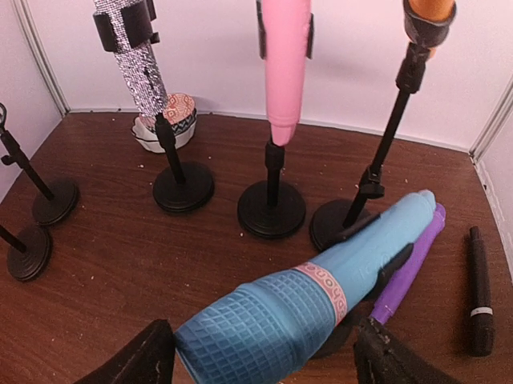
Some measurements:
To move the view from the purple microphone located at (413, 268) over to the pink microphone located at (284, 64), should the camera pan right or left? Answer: left
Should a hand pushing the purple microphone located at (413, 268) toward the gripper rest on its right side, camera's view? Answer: yes
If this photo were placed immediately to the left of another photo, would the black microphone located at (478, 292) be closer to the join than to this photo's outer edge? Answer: yes
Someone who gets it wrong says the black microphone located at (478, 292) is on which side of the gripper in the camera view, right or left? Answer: left
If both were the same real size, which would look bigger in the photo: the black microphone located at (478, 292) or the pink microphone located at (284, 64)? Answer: the pink microphone
